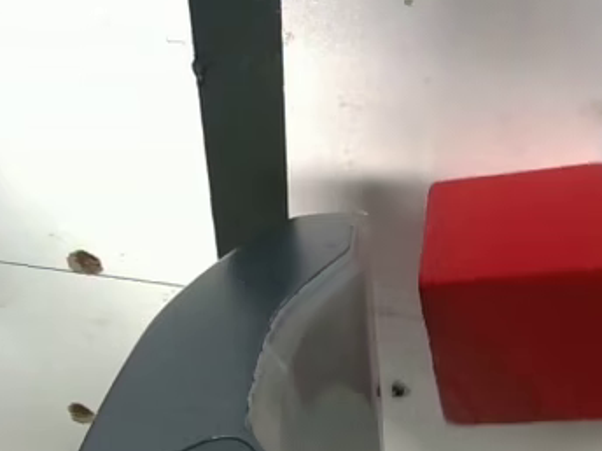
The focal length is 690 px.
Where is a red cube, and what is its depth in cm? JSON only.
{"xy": [529, 268], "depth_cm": 12.5}
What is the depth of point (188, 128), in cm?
16.1
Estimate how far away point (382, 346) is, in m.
0.193
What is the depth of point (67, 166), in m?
0.172
